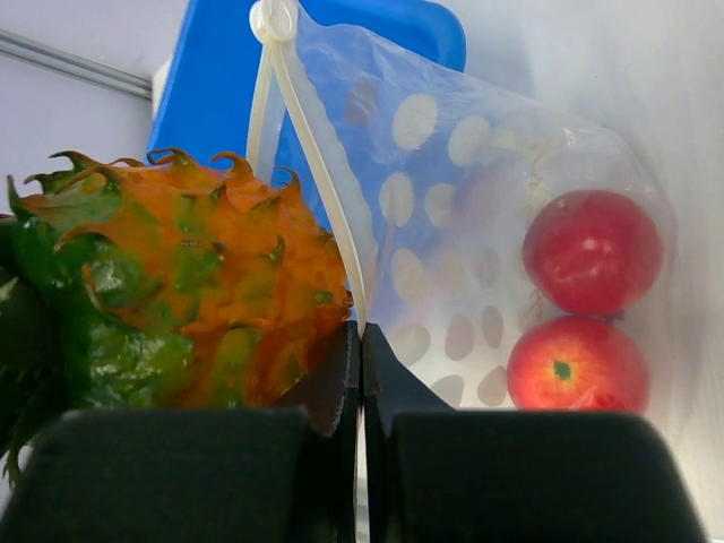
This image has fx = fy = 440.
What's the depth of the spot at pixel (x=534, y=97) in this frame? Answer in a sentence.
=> The spot at pixel (x=534, y=97) lies at roughly 34.1 cm from the camera.
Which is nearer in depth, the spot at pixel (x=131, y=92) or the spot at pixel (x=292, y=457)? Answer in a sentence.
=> Looking at the spot at pixel (x=131, y=92) and the spot at pixel (x=292, y=457), what sits nearer the lens is the spot at pixel (x=292, y=457).
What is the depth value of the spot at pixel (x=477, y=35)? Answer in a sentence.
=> Measured from the camera, the spot at pixel (x=477, y=35) is 37.8 cm away.
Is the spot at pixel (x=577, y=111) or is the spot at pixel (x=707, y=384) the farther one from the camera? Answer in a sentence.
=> Between the spot at pixel (x=577, y=111) and the spot at pixel (x=707, y=384), the greater distance from the camera belongs to the spot at pixel (x=577, y=111).
